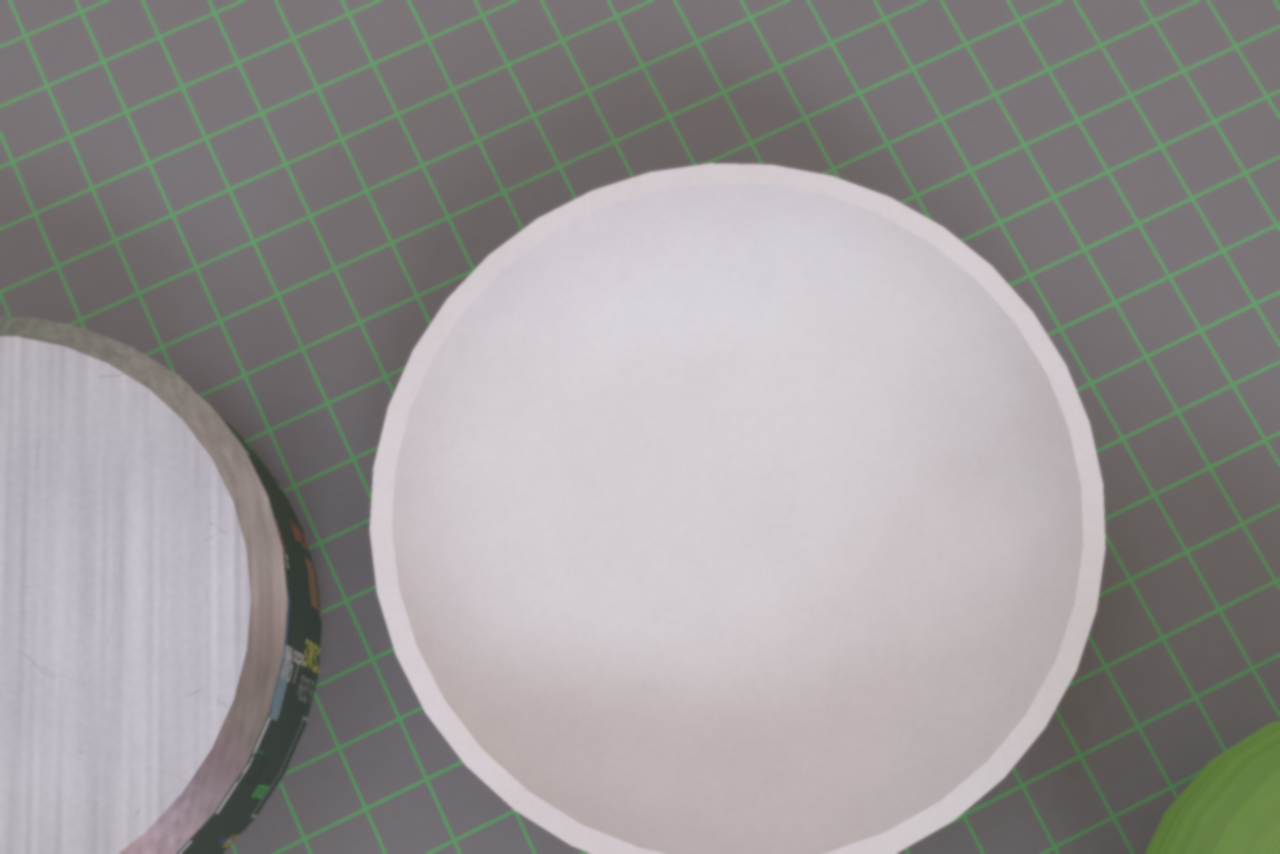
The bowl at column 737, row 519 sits 26.9 cm from the camera.
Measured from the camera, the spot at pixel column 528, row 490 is 26.9 cm away.
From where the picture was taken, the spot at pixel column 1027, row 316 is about 25.2 cm away.
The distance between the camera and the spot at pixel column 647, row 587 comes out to 26.7 cm.
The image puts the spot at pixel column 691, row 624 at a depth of 26.5 cm.
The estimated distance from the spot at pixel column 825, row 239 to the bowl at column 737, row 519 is 4.4 cm.
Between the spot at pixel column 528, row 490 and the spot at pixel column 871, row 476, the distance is 5.2 cm.
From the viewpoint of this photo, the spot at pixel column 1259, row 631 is 26.9 cm away.
